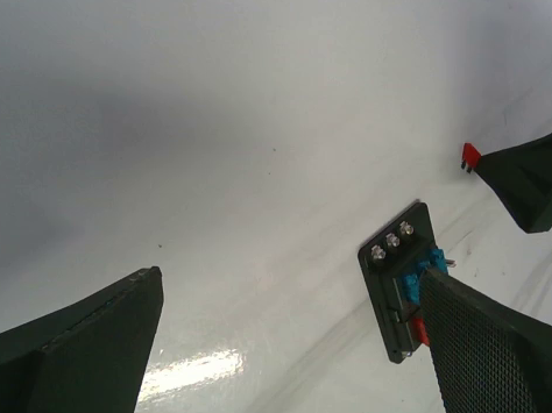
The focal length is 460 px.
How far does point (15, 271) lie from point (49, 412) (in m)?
0.082

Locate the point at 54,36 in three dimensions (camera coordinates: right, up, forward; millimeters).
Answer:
(-77, 59, 161)

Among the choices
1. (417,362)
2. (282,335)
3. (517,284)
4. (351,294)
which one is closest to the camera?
(282,335)

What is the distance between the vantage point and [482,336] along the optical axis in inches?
3.66

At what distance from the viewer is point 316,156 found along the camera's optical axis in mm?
242

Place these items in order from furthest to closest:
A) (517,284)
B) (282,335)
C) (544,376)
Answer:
1. (517,284)
2. (282,335)
3. (544,376)

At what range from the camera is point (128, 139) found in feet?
0.587

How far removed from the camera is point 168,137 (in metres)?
0.189

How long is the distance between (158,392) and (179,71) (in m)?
0.135

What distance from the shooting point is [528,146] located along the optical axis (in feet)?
0.973

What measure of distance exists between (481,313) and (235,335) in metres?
0.139

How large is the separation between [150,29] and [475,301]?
15.5 cm

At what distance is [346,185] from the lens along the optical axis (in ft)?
0.844

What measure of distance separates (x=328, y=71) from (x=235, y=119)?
67mm

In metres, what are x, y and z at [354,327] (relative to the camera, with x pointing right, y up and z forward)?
(0.047, -0.072, 0.266)

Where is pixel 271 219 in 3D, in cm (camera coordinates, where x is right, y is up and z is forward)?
(-0.2, -0.6, 22.5)

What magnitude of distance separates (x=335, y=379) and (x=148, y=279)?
15.8 centimetres

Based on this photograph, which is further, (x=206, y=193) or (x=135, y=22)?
(x=206, y=193)

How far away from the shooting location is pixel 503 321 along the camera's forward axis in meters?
0.091

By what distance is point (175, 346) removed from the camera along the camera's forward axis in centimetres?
19.4

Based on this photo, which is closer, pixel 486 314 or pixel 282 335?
pixel 486 314

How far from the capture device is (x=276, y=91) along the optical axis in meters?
0.223

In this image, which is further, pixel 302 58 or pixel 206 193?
pixel 302 58
